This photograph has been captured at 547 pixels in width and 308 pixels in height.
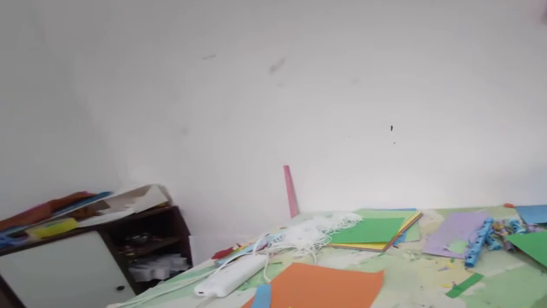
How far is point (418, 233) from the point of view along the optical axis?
578 millimetres

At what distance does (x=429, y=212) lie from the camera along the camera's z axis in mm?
724

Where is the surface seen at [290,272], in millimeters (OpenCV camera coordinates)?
(26, 316, 525)

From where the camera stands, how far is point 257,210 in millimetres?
1549

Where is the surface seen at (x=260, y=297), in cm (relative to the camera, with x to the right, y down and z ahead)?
(-3.0, 33.2, 45.7)

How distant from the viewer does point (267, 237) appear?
2.461ft

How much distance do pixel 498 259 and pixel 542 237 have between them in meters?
0.119

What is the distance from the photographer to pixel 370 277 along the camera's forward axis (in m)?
0.421

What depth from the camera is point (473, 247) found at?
402 mm

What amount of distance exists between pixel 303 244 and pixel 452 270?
35.9 centimetres

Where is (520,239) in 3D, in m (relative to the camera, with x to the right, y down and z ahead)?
(0.462, 0.206, 0.382)

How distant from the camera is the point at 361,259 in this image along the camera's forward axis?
0.505 m

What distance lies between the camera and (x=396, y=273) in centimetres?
41.1

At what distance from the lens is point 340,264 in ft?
1.658
